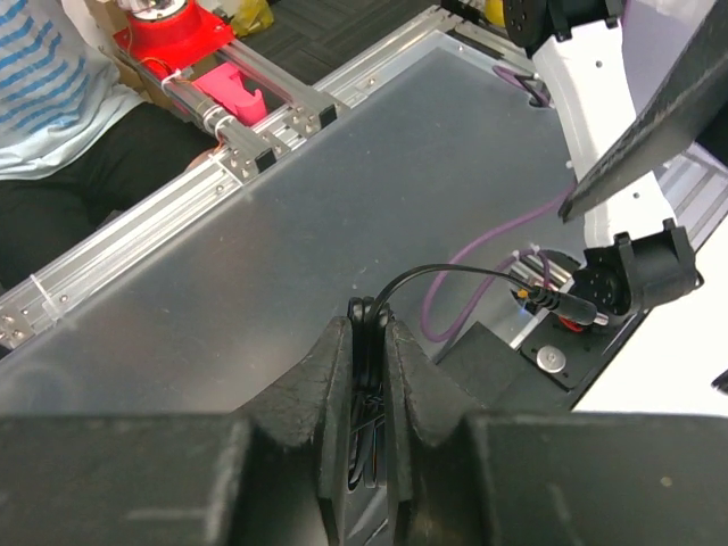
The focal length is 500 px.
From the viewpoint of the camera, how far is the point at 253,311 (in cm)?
59.8

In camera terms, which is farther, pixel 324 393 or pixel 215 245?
pixel 215 245

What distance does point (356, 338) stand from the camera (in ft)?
0.458

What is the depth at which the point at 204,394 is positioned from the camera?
1.802 ft

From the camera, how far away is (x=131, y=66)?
34.29 inches

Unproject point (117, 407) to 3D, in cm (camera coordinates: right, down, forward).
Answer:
(-27.2, 14.9, 55.0)

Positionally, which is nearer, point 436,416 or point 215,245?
point 436,416

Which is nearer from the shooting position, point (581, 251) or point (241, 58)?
point (581, 251)

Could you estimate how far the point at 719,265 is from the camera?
0.574 meters

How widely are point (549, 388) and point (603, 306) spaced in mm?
111

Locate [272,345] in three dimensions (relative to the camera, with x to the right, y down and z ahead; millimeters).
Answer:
(-105, 83, 573)

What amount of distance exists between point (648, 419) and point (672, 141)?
175 mm

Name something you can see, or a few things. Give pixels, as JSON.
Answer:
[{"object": "bunched black cable", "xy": [363, 341]}]

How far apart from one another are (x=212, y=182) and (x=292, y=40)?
176.8 centimetres

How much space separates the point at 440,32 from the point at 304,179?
389mm

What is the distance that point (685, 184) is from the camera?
25.13 inches

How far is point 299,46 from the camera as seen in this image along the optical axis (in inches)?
86.53

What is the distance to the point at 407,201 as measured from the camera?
2.182ft
